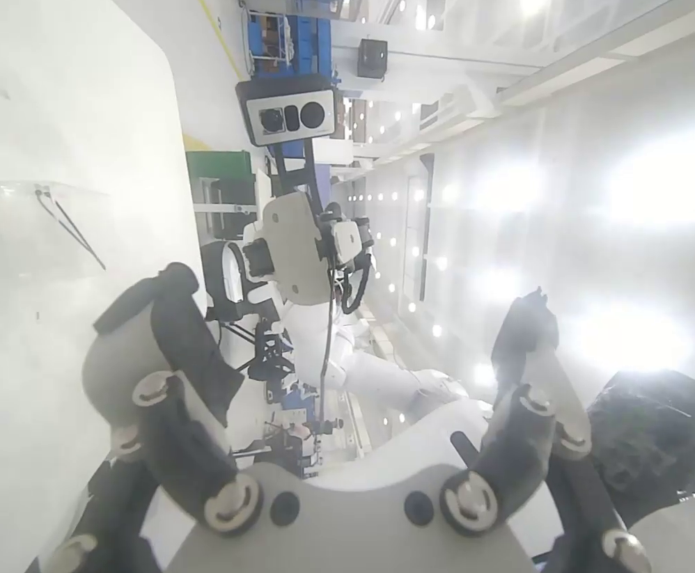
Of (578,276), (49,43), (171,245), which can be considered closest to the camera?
(49,43)

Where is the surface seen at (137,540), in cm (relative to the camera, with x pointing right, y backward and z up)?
(-4.7, -7.1, -5.7)

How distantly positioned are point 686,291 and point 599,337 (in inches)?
25.70

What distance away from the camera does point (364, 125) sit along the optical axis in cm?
640.2

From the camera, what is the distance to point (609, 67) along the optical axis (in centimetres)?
238.0

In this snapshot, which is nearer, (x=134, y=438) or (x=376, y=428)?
(x=134, y=438)

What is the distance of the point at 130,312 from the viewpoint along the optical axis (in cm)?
9.2

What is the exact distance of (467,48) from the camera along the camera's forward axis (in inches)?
139.00

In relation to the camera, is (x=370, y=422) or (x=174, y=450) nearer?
(x=174, y=450)

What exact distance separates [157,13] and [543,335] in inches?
111.65

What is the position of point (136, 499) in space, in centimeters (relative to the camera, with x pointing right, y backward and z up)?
(-5.0, -7.6, -5.1)

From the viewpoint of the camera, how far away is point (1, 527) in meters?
0.249

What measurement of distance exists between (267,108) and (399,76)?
464.8cm

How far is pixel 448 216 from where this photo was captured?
16.351 ft

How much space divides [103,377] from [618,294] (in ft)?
9.927

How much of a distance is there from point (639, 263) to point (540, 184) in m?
1.288

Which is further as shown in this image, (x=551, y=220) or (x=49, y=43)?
(x=551, y=220)

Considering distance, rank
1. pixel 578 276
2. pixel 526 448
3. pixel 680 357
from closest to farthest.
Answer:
pixel 526 448 < pixel 680 357 < pixel 578 276

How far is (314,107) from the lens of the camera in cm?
21.9

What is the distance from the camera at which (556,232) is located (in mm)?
2791

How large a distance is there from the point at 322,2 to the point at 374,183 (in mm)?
3160

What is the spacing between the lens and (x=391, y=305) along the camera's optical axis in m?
6.851

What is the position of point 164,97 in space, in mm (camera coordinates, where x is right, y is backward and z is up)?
(-308, -543, 320)
